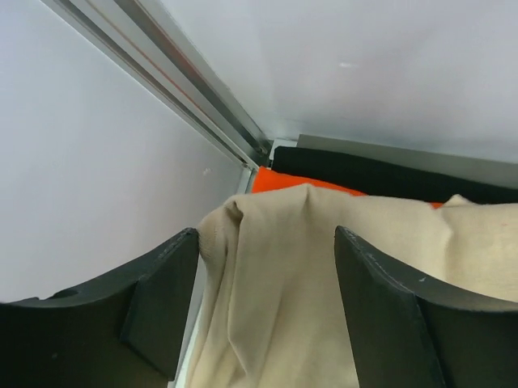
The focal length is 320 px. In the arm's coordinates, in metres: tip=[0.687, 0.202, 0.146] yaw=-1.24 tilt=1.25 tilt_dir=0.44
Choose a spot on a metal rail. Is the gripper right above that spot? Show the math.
Metal rail: at (186, 89)
Spot straight below the gripper: (279, 245)
Error right in the picture ≈ -0.057 m
Error up in the picture ≈ 0.104 m
Picture right, in the arm's axes = (cos(yaw), sin(yaw)) = (cos(-1.24), sin(-1.24)) = (0.325, -0.946)
Picture up, in the arm's axes = (-sin(yaw), cos(yaw)) = (0.946, 0.325)
Move = error right × picture right + error up × picture up = -0.057 × (0.325, -0.946) + 0.104 × (0.946, 0.325) = (0.080, 0.088) m
New position = tip + move = (0.687, 0.202) + (0.080, 0.088) = (0.767, 0.290) m
Distance to move = √(0.080² + 0.088²) = 0.119 m
Lined up (within 0.02 m)? 0.119 ≥ 0.02, so no
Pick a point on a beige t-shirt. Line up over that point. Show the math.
Beige t-shirt: at (324, 283)
Spot straight below the gripper: (279, 245)
Error right in the picture ≈ 0.021 m
Error up in the picture ≈ -0.019 m
Picture right, in the arm's axes = (cos(yaw), sin(yaw)) = (cos(-1.24), sin(-1.24)) = (0.325, -0.946)
Picture up, in the arm's axes = (-sin(yaw), cos(yaw)) = (0.946, 0.325)
Move = error right × picture right + error up × picture up = 0.021 × (0.325, -0.946) + (-0.019) × (0.946, 0.325) = (-0.011, -0.026) m
New position = tip + move = (0.687, 0.202) + (-0.011, -0.026) = (0.676, 0.176) m
Distance to move = √((-0.011)² + (-0.026)²) = 0.028 m
Lined up already (within 0.02 m)? 0.028 ≥ 0.02, so no
